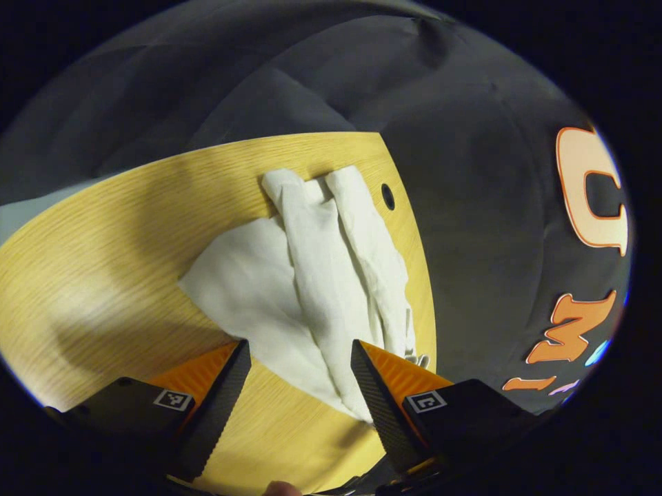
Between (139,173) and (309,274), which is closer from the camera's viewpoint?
(139,173)

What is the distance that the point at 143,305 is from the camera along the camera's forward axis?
81mm

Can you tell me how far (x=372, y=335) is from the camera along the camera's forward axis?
230mm

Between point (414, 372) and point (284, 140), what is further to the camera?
point (284, 140)

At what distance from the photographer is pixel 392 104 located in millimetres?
299

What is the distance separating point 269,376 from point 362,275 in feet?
0.45

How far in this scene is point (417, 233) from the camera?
18.65 inches

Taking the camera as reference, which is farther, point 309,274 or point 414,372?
point 309,274

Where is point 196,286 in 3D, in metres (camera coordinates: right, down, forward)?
(-0.076, 0.025, 0.107)

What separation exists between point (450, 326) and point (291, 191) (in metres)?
0.62

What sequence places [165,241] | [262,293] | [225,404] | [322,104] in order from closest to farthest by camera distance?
[225,404] < [165,241] < [262,293] < [322,104]

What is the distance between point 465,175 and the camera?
12.60 inches

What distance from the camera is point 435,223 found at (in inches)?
16.32

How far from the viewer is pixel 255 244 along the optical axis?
5.31 inches

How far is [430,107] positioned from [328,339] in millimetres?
408

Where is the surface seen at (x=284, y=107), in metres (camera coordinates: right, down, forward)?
(-0.076, -0.307, 0.334)

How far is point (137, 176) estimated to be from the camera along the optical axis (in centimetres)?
8.2

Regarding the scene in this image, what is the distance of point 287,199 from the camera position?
153mm

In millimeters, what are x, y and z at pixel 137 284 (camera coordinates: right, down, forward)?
(-100, 22, 81)

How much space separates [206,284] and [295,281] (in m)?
0.06

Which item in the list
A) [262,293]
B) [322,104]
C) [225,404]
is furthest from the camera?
[322,104]

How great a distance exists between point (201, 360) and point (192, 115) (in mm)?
464

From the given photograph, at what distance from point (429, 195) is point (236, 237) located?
1.237 ft
